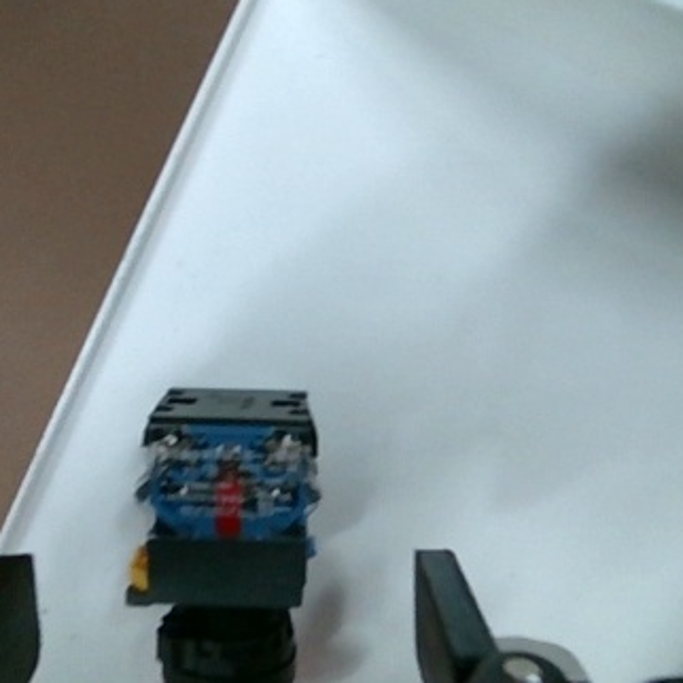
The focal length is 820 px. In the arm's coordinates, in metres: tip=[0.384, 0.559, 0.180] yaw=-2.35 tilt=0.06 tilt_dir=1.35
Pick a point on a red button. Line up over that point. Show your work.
Red button: at (225, 501)
Going straight down, the gripper lands at: (224, 579)
Error right in the picture ≈ 0.000 m
Error up in the picture ≈ 0.016 m
Picture right, in the arm's axes = (cos(yaw), sin(yaw)) = (cos(-2.35), sin(-2.35)) = (-0.703, -0.711)
Picture up, in the arm's axes = (-sin(yaw), cos(yaw)) = (0.711, -0.703)
Move = error right × picture right + error up × picture up = 0.000 × (-0.703, -0.711) + 0.016 × (0.711, -0.703) = (0.011, -0.011) m
Goal = tip + move = (0.384, 0.559) + (0.011, -0.011) = (0.395, 0.548) m
Distance to move = √(0.011² + (-0.011)²) = 0.016 m
Lined up already (within 0.02 m)? 0.016 < 0.02, so yes
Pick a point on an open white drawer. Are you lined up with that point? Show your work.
Open white drawer: at (611, 300)
Going straight down, the gripper lands at: (224, 579)
Error right in the picture ≈ 0.087 m
Error up in the picture ≈ 0.050 m
Picture right, in the arm's axes = (cos(yaw), sin(yaw)) = (cos(-2.35), sin(-2.35)) = (-0.703, -0.711)
Picture up, in the arm's axes = (-sin(yaw), cos(yaw)) = (0.711, -0.703)
Move = error right × picture right + error up × picture up = 0.087 × (-0.703, -0.711) + 0.050 × (0.711, -0.703) = (-0.026, -0.097) m
Goal = tip + move = (0.384, 0.559) + (-0.026, -0.097) = (0.358, 0.462) m
Distance to move = √((-0.026)² + (-0.097)²) = 0.100 m
Lined up (within 0.02 m)? 0.100 ≥ 0.02, so no
